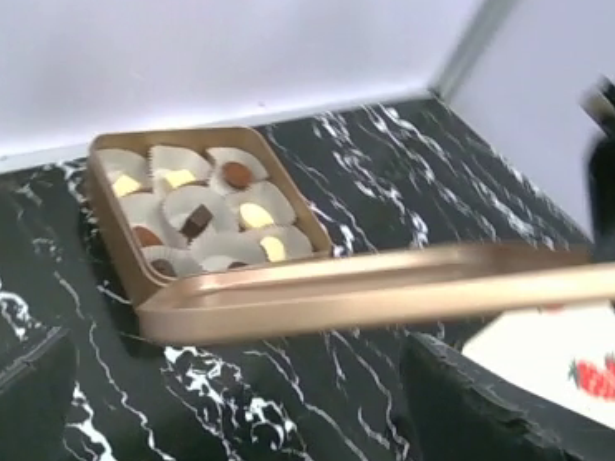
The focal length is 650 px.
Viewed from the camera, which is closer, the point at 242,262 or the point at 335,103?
the point at 242,262

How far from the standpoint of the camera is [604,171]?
28.5 cm

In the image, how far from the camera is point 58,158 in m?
0.636

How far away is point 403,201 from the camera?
0.797m

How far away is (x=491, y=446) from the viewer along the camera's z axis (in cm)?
9.9

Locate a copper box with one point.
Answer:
[150, 284]

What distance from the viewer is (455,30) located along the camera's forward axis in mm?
993

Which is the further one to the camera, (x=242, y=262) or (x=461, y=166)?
(x=461, y=166)

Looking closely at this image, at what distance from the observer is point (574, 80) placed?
36.35 inches

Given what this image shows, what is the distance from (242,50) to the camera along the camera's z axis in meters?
0.733

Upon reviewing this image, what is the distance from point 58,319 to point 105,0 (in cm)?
28.7

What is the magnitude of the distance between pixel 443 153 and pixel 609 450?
2.787 feet

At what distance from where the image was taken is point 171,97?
0.714 meters

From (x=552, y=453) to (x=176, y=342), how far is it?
0.141m

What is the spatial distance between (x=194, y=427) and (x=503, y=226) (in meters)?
0.507

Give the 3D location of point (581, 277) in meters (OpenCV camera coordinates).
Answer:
(0.091, 0.016, 0.225)

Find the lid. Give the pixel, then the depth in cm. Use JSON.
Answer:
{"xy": [411, 289], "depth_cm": 21.2}

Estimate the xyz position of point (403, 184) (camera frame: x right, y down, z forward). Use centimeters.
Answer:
(11.8, -5.6, 82.4)

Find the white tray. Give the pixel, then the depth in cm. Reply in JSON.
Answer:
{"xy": [577, 347], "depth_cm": 71.7}

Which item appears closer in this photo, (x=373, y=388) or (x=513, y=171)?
(x=373, y=388)
